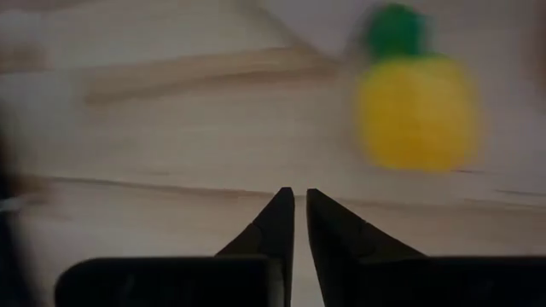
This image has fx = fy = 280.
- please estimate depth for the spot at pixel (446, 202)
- ~15.3 cm
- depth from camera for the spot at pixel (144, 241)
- ~23.9 cm
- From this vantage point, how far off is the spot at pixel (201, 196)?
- ~20.6 cm
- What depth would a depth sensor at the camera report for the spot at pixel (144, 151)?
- ~21.2 cm
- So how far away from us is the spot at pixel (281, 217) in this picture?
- ~7.9 cm
